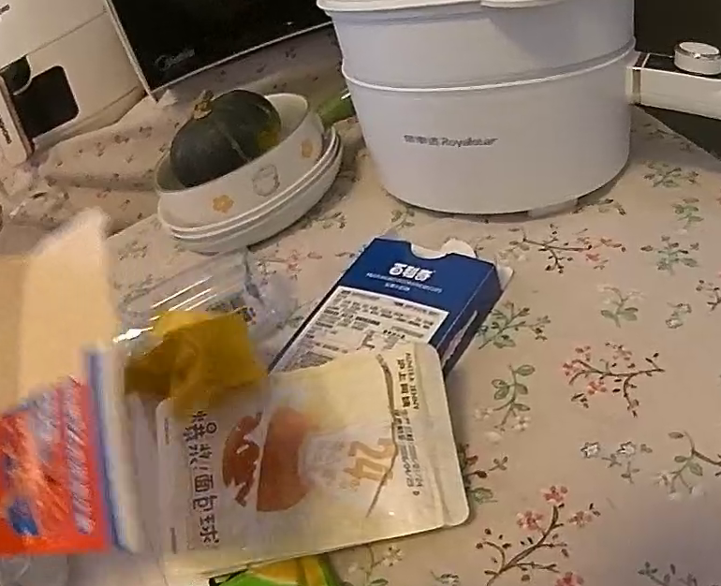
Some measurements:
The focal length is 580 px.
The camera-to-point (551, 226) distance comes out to 40.4 centimetres.
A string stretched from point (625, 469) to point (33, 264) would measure 29.0 centimetres.
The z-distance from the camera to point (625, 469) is 24.6 centimetres.
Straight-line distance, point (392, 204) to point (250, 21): 25.5 centimetres.
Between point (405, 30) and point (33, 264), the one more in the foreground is point (33, 264).
